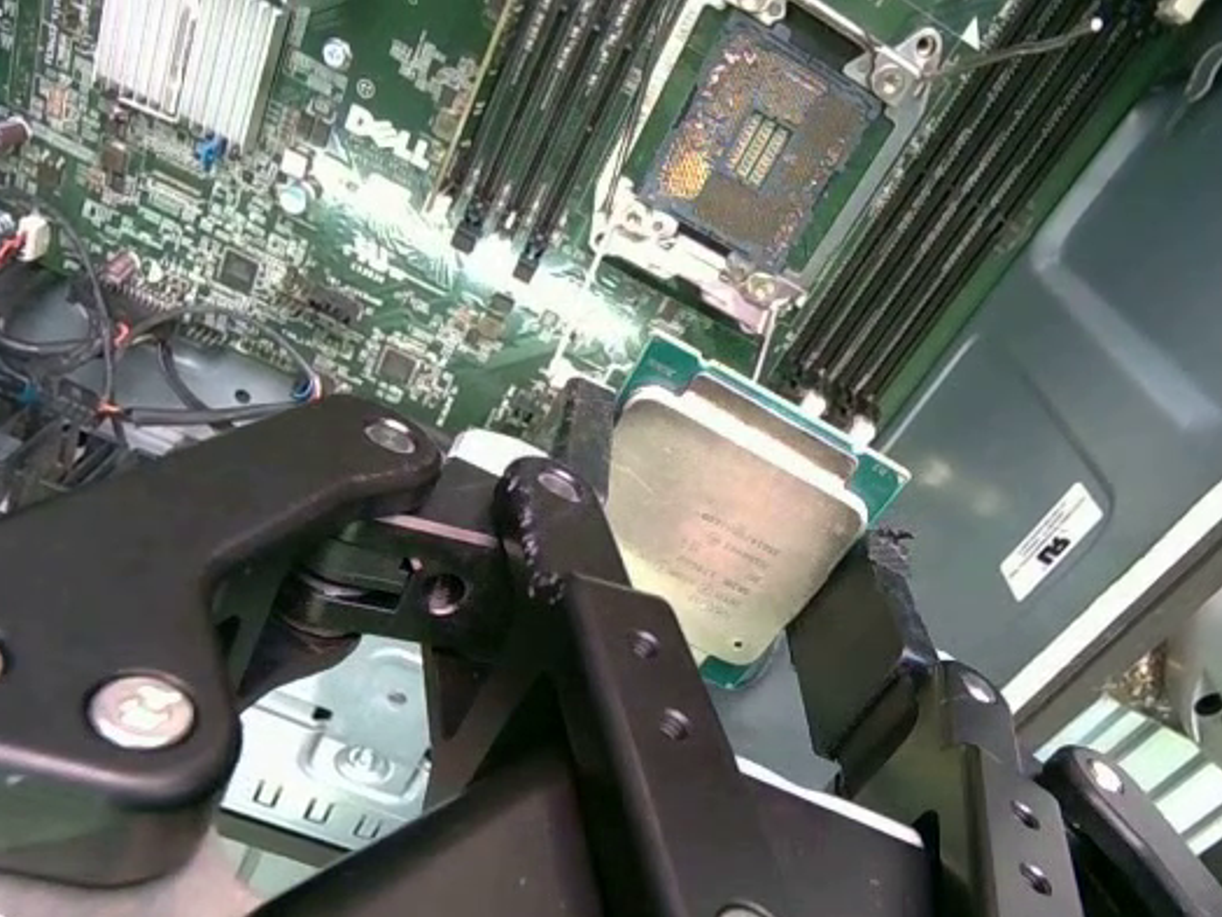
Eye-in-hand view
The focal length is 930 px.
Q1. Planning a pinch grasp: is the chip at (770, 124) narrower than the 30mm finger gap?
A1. no

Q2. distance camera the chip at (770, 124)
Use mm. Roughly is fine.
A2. 273mm

